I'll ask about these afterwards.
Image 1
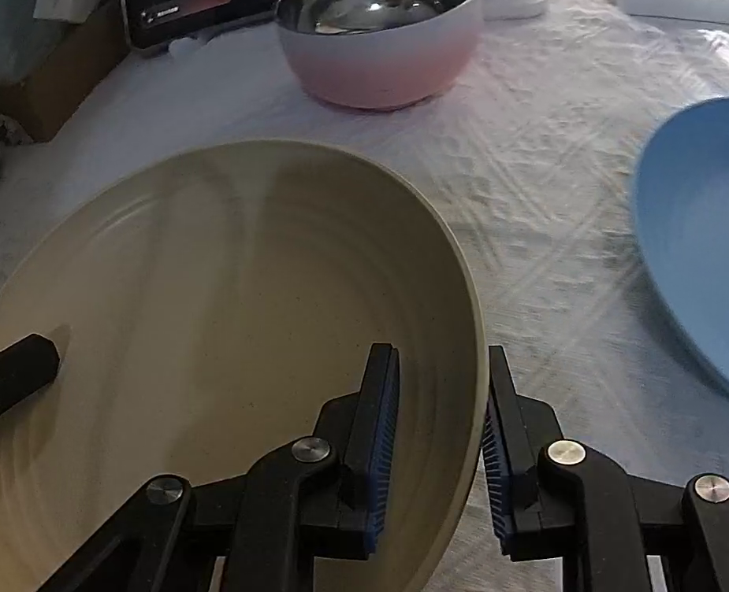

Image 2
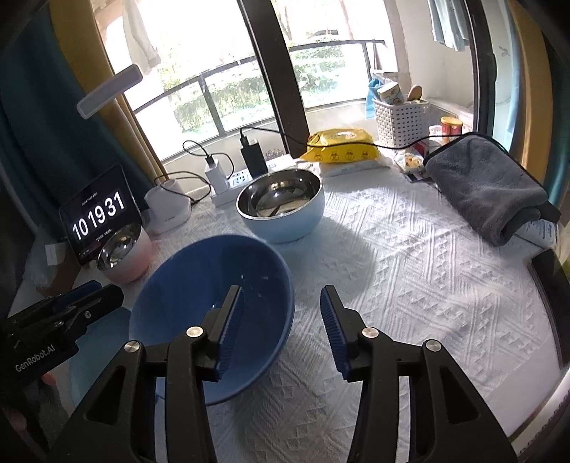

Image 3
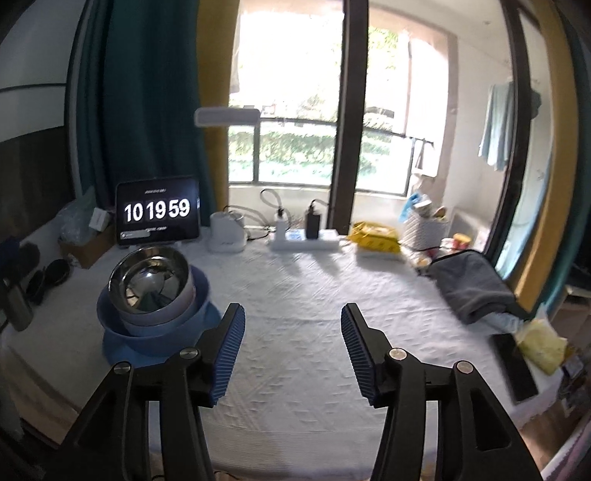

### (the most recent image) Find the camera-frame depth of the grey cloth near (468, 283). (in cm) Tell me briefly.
It's about 43.4 centimeters away.

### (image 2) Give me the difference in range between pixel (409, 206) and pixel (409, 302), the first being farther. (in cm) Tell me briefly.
By about 9.5 centimeters.

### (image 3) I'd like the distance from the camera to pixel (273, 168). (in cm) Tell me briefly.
I'd estimate 208.3 centimeters.

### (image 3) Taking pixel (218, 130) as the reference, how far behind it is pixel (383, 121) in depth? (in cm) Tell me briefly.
I'd say 138.9 centimeters.

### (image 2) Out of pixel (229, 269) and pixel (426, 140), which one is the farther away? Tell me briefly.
Looks like pixel (426, 140).

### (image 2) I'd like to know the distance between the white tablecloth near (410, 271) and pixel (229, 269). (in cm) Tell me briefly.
20.2 centimeters or so.

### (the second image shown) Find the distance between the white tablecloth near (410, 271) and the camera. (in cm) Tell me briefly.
21.7 centimeters from the camera.

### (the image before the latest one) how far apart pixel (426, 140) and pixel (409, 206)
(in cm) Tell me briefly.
The distance is about 19.8 centimeters.

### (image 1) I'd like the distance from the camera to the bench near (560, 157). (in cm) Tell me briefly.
22.1 centimeters from the camera.

